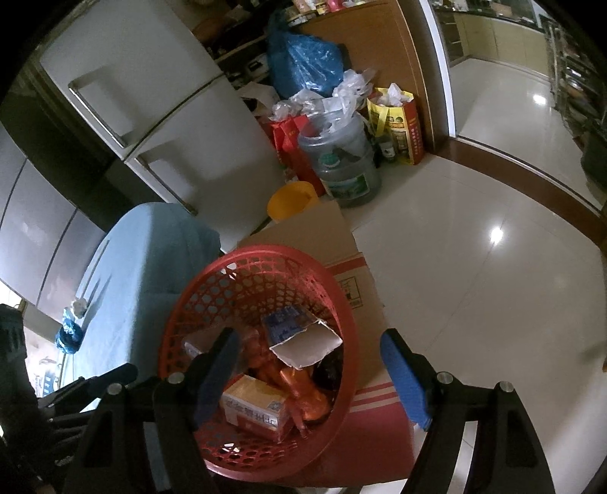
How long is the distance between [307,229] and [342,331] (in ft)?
0.888

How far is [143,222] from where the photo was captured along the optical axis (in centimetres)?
37.2

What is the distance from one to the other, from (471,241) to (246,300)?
0.774m

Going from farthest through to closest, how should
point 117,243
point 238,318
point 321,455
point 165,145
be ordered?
point 165,145
point 117,243
point 238,318
point 321,455

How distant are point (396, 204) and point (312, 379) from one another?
835 millimetres

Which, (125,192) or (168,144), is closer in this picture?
(168,144)

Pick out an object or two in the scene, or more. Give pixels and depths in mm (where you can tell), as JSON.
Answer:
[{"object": "crumpled blue wrapper", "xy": [68, 336]}, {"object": "basket", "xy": [266, 251], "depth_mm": 248}, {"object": "blue carton", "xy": [288, 323], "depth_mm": 250}, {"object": "cardboard box", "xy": [357, 285], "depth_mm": 332}]

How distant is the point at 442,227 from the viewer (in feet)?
2.468

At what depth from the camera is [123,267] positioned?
31.7cm

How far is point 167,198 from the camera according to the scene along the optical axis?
0.768m

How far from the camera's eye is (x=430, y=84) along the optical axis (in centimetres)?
66.6

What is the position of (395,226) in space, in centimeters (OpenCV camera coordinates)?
(33.4, -15.2, 83.4)

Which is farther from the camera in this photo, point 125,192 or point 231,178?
point 125,192

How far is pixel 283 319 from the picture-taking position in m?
0.264

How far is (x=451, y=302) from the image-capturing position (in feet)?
2.033

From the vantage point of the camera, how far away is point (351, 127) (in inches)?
28.05

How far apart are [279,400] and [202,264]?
0.790 feet

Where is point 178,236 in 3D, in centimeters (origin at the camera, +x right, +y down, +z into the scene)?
(-20.5, -4.7, 32.9)
